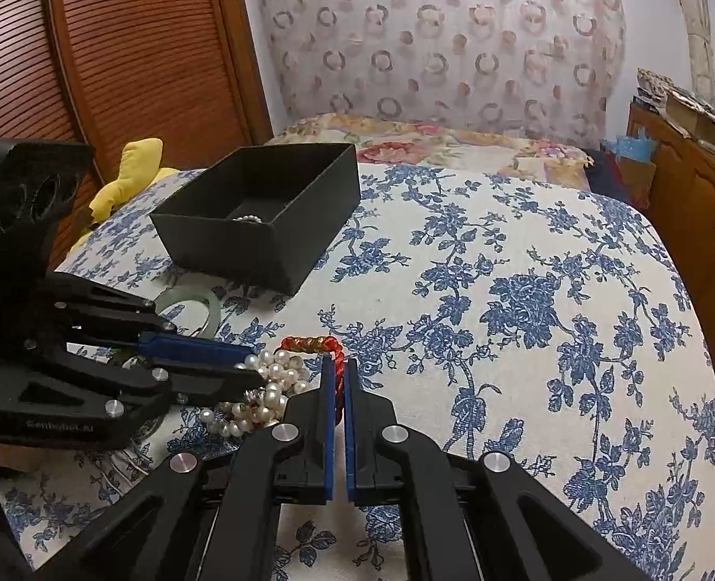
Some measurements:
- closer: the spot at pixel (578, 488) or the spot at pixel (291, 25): spot at pixel (578, 488)
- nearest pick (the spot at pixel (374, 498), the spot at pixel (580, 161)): spot at pixel (374, 498)
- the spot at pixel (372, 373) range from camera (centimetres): 16.5
